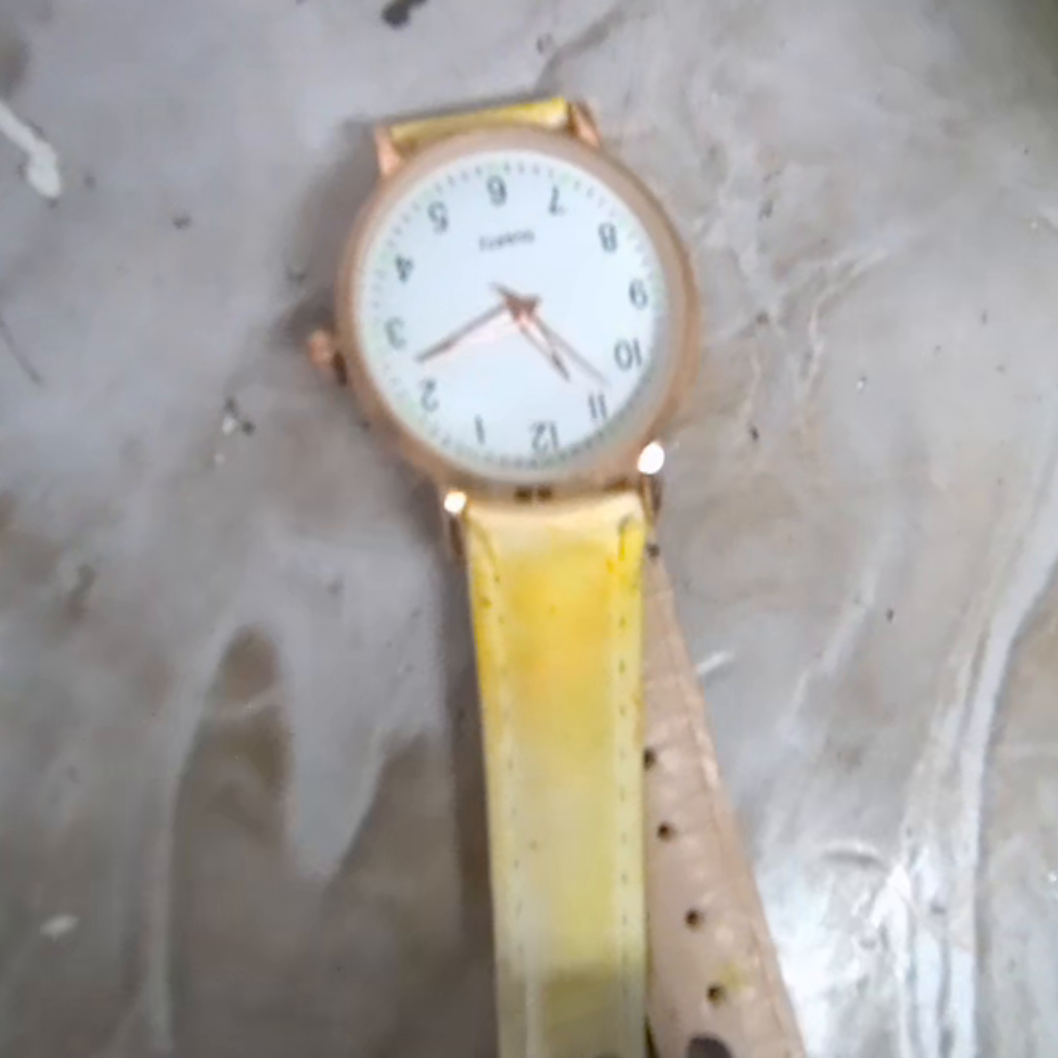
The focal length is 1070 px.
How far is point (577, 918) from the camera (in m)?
0.09
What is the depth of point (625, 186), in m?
0.10
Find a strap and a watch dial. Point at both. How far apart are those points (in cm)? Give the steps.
Strap: at (552, 555), depth ≈ 9.4 cm
Watch dial: at (520, 309), depth ≈ 9.3 cm
Offset across the image ≈ 2.0 cm
Depth offset = 9.4 - 9.3 = 0.1 cm
Straight-line distance = √(offset across the image² + depth offset²) = √(2.0² + 0.1²) = 2.0 cm
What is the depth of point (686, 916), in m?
0.10
